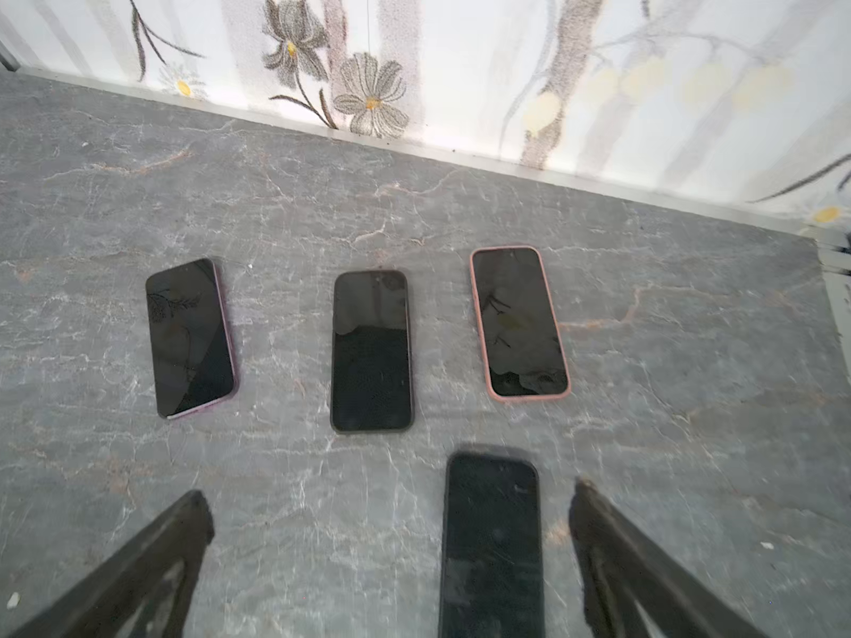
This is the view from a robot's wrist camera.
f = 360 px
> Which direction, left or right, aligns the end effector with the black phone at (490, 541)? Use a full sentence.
To grasp the black phone at (490, 541), the jaws have to slide right.
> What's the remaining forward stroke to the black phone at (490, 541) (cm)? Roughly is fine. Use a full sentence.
In the pointing direction, the distance still to close between the jaws and the black phone at (490, 541) is 11 centimetres.
